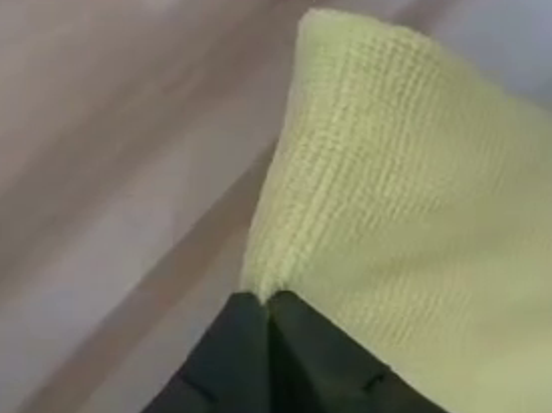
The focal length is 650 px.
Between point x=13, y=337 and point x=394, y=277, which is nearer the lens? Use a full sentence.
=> Of point x=394, y=277 and point x=13, y=337, the shallower in depth is point x=13, y=337.
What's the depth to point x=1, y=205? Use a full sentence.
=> In this image, the depth of point x=1, y=205 is roughly 12.4cm.
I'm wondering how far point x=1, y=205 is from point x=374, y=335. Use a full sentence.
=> The distance from point x=374, y=335 to point x=1, y=205 is 8.1cm.
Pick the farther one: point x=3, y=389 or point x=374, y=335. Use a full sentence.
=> Measured from the camera, the farther of point x=3, y=389 and point x=374, y=335 is point x=374, y=335.
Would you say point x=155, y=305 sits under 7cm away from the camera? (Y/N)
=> N
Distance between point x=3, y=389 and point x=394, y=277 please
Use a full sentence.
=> Point x=3, y=389 and point x=394, y=277 are 8.3cm apart.
